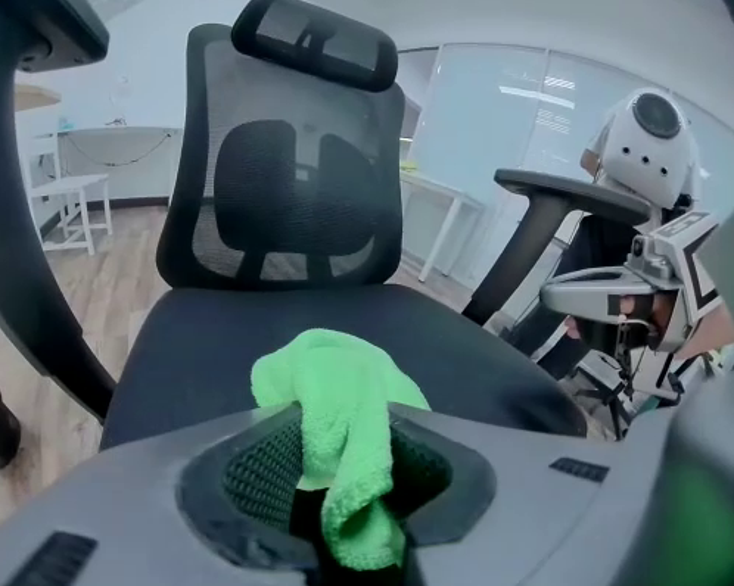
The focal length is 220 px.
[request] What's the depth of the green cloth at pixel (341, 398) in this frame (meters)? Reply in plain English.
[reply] The distance from the camera to the green cloth at pixel (341, 398) comes out to 0.099 m.
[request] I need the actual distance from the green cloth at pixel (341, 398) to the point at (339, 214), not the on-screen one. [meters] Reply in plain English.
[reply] The estimated distance from the point at (339, 214) to the green cloth at pixel (341, 398) is 0.402 m.
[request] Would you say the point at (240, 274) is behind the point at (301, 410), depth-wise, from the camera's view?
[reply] Yes
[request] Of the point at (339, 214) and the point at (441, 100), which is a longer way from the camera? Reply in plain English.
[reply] Of the pair the point at (339, 214) and the point at (441, 100), the one farther out is the point at (441, 100).
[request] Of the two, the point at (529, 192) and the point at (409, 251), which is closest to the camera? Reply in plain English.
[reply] Out of the point at (529, 192) and the point at (409, 251), closest to the camera is the point at (529, 192).
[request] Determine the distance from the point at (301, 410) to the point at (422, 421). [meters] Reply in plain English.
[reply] The Euclidean distance from the point at (301, 410) to the point at (422, 421) measures 0.055 m.
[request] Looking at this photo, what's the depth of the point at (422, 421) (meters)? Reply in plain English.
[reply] The range from the camera to the point at (422, 421) is 0.082 m.
